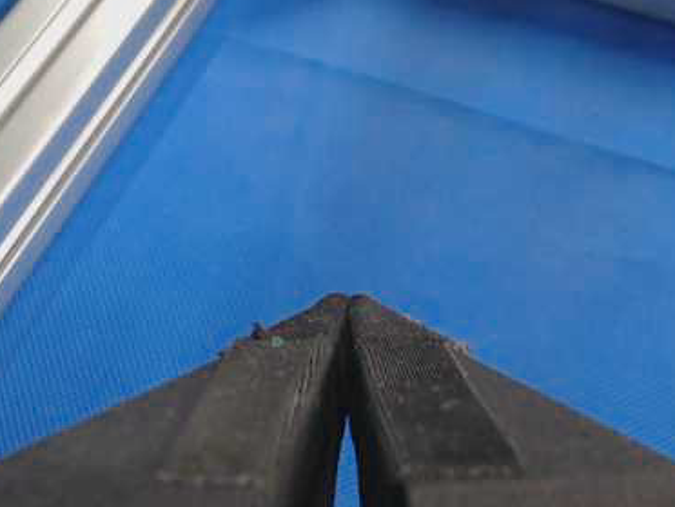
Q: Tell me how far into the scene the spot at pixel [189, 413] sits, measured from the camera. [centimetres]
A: 9.5 centimetres
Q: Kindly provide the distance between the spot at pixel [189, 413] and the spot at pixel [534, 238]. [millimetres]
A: 192 millimetres
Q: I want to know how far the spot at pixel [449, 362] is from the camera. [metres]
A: 0.112 metres
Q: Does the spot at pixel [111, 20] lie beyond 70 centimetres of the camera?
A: no
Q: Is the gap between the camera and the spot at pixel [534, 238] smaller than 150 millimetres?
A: no
